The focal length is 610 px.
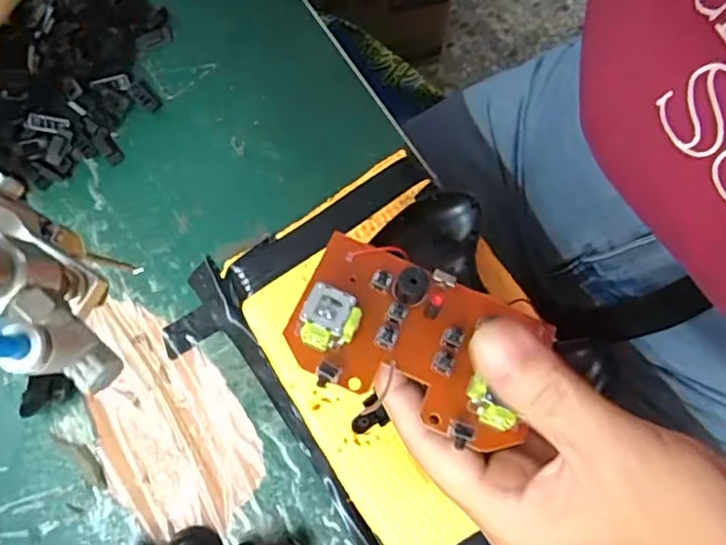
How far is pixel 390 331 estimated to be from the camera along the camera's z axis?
0.217 m

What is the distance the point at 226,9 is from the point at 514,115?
238 millimetres

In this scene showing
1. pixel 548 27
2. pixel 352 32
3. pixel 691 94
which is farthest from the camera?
pixel 548 27

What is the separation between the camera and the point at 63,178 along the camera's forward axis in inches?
12.78

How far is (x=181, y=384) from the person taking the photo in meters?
0.305

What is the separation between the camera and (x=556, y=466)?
19.2cm

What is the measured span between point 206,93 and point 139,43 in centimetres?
4.7

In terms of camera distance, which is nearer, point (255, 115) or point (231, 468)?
point (231, 468)

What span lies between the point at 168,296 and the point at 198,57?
0.444ft

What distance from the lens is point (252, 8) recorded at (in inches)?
13.40

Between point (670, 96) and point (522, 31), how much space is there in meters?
1.029

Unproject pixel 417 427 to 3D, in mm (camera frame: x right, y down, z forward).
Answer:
(19, 53, 209)

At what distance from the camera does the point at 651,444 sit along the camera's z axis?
0.560 feet

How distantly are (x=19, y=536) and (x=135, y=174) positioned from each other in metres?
0.188

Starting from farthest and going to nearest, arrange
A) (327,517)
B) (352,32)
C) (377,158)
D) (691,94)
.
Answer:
(352,32)
(377,158)
(327,517)
(691,94)

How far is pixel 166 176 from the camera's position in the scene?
326 millimetres

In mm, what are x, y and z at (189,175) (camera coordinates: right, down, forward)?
(-93, -52, 327)

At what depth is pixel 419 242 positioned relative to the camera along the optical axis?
0.287 meters

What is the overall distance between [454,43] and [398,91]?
419 mm

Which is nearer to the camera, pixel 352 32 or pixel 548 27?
pixel 352 32

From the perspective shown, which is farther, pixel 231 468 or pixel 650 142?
pixel 231 468

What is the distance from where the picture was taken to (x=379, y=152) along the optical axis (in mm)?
322

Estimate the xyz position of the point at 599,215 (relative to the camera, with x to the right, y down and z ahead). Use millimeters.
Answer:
(152, -37, 391)
